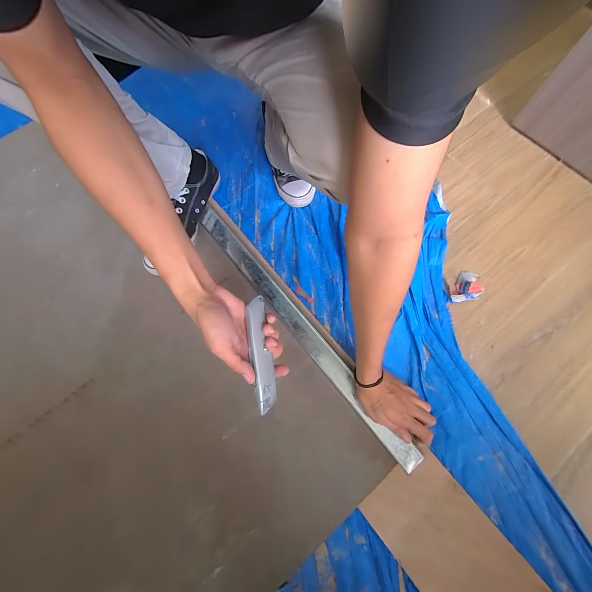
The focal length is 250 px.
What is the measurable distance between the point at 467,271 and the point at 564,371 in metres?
0.233

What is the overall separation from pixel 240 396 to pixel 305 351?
0.139m

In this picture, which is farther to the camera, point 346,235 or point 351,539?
point 351,539

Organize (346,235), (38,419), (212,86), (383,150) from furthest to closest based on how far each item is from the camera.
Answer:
(212,86)
(38,419)
(346,235)
(383,150)

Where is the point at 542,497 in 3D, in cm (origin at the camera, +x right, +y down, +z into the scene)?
(37.2, 30.5, 38.1)

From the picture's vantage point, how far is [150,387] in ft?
1.451

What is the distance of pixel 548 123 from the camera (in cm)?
59.3

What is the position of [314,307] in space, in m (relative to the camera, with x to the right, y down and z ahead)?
(0.035, 0.023, 0.494)

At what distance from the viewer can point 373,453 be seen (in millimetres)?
397

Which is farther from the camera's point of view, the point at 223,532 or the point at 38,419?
the point at 38,419

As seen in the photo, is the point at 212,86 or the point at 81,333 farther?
the point at 212,86

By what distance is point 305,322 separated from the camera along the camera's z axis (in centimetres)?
47.0

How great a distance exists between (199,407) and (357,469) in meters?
0.276

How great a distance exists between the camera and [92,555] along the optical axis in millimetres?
368

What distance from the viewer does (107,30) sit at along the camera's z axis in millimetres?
312

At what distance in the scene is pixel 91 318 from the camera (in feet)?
1.589

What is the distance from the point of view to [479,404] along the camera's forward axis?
42.4 centimetres

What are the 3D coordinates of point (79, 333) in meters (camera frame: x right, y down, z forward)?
(-0.406, 0.070, 0.474)

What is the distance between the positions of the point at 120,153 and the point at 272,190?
14.17 inches

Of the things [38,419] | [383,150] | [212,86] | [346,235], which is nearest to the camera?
[383,150]

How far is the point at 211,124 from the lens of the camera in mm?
651

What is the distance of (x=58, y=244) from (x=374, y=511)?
29.93 inches

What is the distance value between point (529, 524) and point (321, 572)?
0.315m
